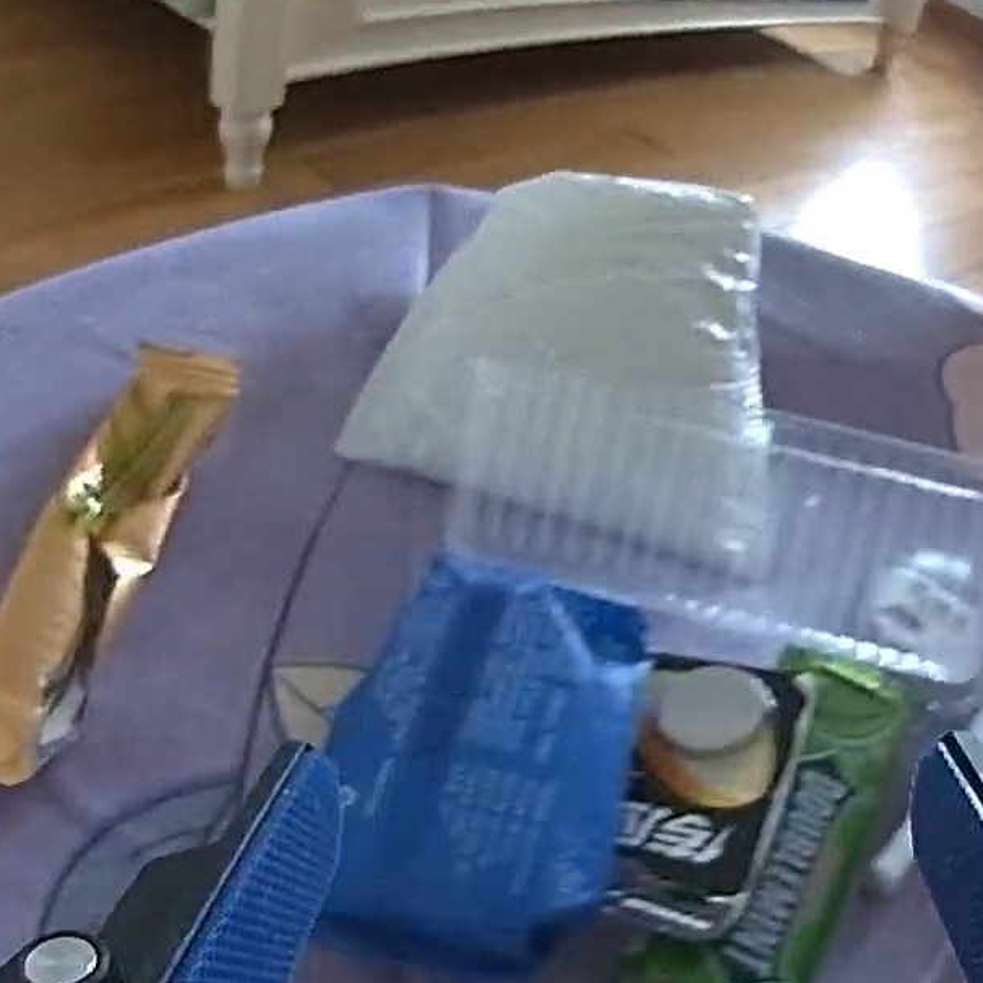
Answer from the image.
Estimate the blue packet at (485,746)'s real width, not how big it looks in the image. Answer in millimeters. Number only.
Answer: 52
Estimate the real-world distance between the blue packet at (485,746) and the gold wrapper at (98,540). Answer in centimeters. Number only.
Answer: 9.4
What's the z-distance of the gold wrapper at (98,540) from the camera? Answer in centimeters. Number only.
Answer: 18.6
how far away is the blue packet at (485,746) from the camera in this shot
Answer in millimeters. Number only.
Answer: 161
